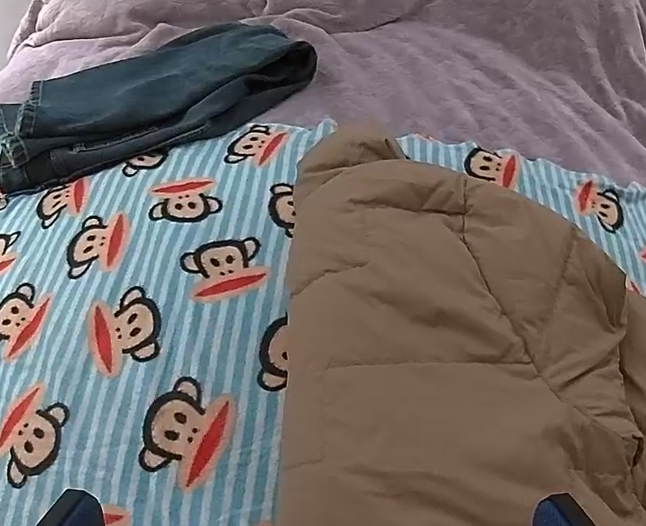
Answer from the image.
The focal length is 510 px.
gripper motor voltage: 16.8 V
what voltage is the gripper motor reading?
the gripper motor is reading 16.8 V.
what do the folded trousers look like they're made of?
dark blue denim
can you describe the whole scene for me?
a blue striped cloth covered in cartoon monkey faces is spread over a fuzzy purple-grey blanket. a tan padded garment lies on the right side of it, and a folded pair of jeans sits at the upper left. the tips of a gripper show along the bottom edge.
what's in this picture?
some clothes and a cartoon-print cloth are laid out on a soft purple-grey cover, with two dark gripper tips poking in at the bottom.
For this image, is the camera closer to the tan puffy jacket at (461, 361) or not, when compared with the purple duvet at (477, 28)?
yes
